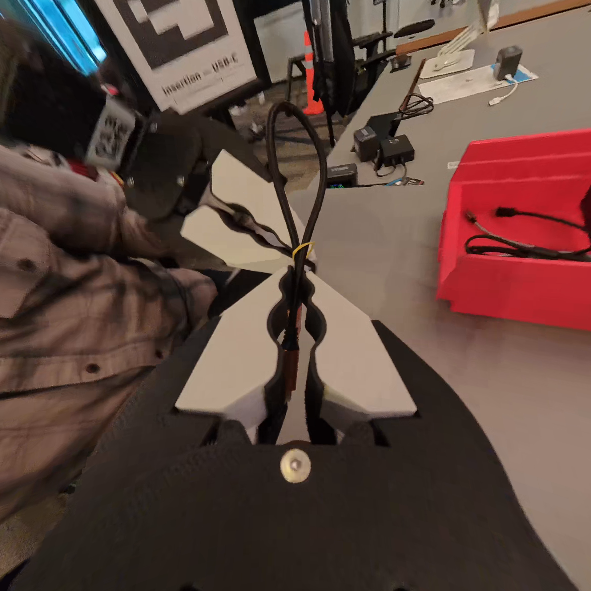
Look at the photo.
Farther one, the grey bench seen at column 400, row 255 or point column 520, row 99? point column 520, row 99
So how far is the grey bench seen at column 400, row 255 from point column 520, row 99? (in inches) 27.5
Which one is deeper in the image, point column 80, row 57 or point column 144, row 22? point column 80, row 57
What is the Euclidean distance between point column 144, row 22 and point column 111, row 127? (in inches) 17.5
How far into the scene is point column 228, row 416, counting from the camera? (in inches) 2.5
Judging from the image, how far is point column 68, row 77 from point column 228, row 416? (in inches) 6.5
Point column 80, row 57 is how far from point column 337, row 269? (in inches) 251.8
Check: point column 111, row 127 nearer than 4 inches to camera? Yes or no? No
